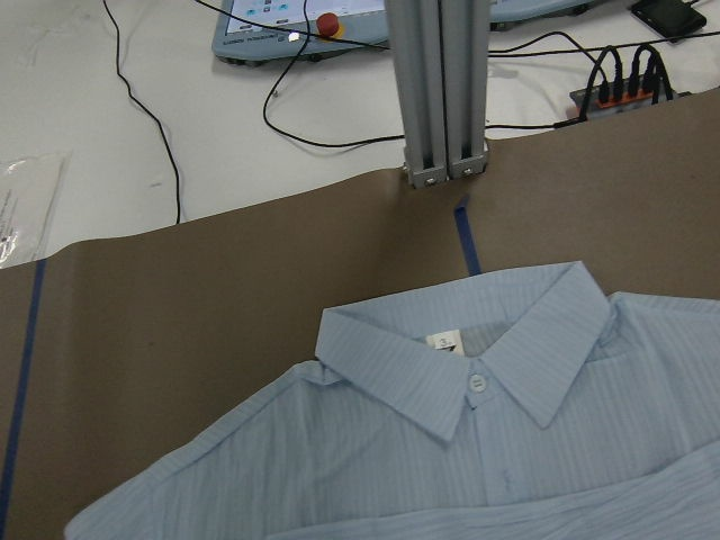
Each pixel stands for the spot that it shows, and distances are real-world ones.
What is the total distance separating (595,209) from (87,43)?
0.817 metres

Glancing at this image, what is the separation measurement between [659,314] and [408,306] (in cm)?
18.0

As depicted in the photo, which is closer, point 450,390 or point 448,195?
point 450,390

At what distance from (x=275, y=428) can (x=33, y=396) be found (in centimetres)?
22.1

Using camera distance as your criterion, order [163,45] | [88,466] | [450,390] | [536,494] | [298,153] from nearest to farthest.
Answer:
1. [536,494]
2. [450,390]
3. [88,466]
4. [298,153]
5. [163,45]

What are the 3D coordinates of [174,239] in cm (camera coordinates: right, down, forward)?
(-17.3, -2.7, 48.4)

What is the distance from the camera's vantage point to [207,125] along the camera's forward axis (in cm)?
69.6

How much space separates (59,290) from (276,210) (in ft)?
0.709

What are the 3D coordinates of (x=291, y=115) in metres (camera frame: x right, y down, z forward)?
(-0.090, -0.199, 0.675)

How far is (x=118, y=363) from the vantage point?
17.18 inches

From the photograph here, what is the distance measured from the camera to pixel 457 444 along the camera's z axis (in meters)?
0.359

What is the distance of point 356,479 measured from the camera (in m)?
0.361

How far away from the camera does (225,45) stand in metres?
0.716

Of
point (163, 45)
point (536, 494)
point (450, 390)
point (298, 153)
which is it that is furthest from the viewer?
point (163, 45)

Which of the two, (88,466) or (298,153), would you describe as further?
(298,153)

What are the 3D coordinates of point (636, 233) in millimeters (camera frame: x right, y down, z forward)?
(213, -27, 404)

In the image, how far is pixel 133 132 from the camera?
2.359 feet

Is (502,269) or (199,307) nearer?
(502,269)

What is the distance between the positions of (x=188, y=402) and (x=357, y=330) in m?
0.145

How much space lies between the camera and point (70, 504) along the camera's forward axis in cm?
39.2

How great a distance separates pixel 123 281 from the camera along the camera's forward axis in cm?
47.3

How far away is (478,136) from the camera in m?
0.410

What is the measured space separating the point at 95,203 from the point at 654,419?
65.5 centimetres
